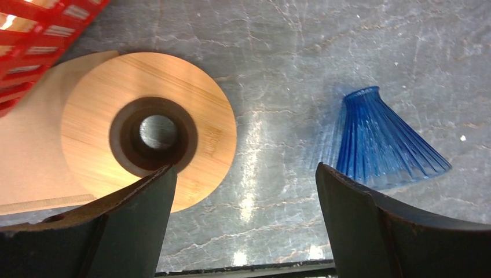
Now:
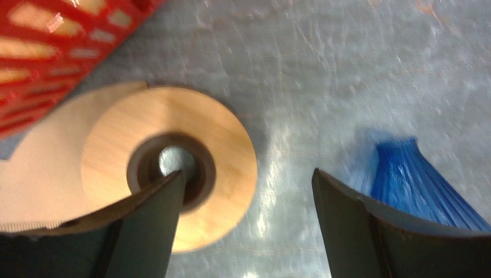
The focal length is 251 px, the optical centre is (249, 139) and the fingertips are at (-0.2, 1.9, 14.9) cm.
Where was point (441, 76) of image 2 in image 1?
[396, 31]
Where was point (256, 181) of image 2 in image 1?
[236, 138]
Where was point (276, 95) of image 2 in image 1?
[247, 57]
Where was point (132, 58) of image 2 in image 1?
[101, 27]
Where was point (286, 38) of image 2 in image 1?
[252, 0]
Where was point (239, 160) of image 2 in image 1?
[219, 119]
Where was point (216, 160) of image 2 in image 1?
[196, 121]
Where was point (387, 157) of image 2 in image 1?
[354, 108]
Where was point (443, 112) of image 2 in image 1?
[399, 64]
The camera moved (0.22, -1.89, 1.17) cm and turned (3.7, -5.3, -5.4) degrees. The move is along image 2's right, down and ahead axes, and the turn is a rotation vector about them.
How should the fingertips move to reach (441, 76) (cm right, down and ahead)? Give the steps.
Match in image 1: (396, 31)
Lens distortion: small
Without the rotation = (396, 31) rotated by (-3.7, 5.3, 5.4) degrees = (434, 59)
Shift in y = 59 - 76 = -17 px
Pixels from centre = 59 - 139 = -80 px
Depth = (focal length * move down - pixels from centre * move ahead) / shift = (251 * (-1.89) - (-80) * 1.17) / (-17) = (-474.39 - (-93.6)) / (-17) = -380.79 / (-17) = 22.4 cm
Right of the camera ≈ 17.4 cm
Down from the camera ≈ -5.7 cm
From the fingertips = (right, down, depth) - fingertips = (17.4, -5.7, 22.4) - (-0.2, 1.9, 14.9) = (17.6, -7.6, 7.5) cm
Would closing now pinch that exact spot? no
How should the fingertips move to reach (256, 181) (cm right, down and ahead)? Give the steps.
Match in image 1: (236, 138)
Lens distortion: small
Without the rotation = (236, 138) rotated by (-3.7, 5.3, 5.4) degrees = (259, 154)
Shift in y = 154 - 181 = -27 px
Pixels from centre = 154 - 139 = 15 px
Depth = (focal length * move down - pixels from centre * move ahead) / shift = (251 * (-1.89) - 15 * 1.17) / (-27) = (-474.39 - 17.55) / (-27) = -491.94 / (-27) = 18.2 cm
Right of the camera = (x - centre x) * depth / focal length = (256 - 249) * 18.2 / 251 = 0.5 cm
Down from the camera = (y - centre y) * depth / focal length = (181 - 139) * 18.2 / 251 = 3.0 cm
From the fingertips = (right, down, depth) - fingertips = (0.5, 3.0, 18.2) - (-0.2, 1.9, 14.9) = (0.7, 1.1, 3.3) cm
Would closing now pinch that exact spot? no
